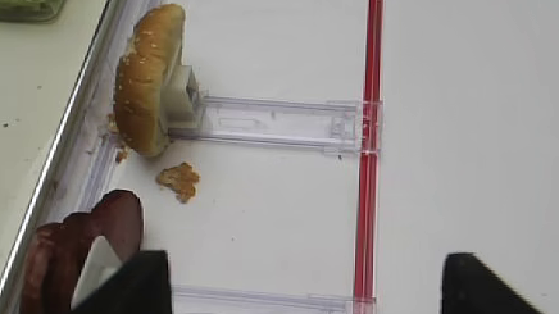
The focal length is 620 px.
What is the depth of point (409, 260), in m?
0.349
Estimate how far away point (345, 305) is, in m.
0.335
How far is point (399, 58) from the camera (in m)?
0.433
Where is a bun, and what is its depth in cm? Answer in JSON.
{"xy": [151, 57], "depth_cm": 33.5}
